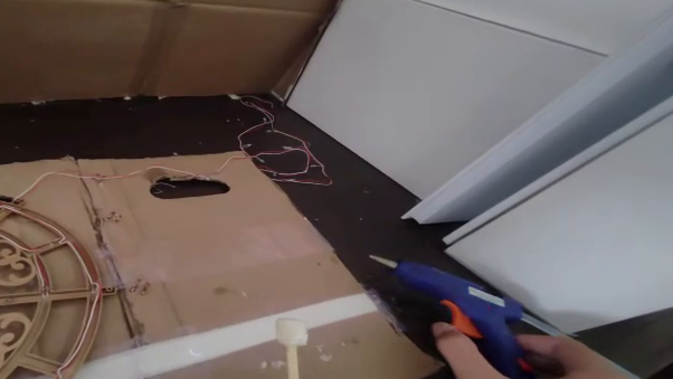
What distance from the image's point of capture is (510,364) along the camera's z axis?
294mm

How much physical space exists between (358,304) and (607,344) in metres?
0.266

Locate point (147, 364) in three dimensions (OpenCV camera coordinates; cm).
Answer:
(-11.0, 14.3, 18.5)

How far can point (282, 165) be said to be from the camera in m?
0.458

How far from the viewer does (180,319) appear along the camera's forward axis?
8.74 inches

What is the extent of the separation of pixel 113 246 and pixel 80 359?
0.366 ft

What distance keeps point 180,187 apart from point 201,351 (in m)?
0.213

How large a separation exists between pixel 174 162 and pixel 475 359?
337 millimetres

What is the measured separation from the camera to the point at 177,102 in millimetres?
527

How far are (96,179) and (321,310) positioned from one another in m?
0.258

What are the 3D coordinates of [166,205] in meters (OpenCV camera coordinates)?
(-0.157, 0.018, 0.310)

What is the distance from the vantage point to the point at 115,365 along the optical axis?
175 millimetres

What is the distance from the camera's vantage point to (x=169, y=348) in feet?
0.658

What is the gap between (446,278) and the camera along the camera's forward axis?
34.9 centimetres

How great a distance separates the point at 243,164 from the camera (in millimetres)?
424

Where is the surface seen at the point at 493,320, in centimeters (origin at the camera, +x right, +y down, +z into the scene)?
(11.0, 13.5, 33.0)

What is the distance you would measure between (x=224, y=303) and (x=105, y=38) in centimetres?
40.2

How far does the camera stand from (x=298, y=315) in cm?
27.7

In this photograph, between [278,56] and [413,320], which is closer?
[413,320]
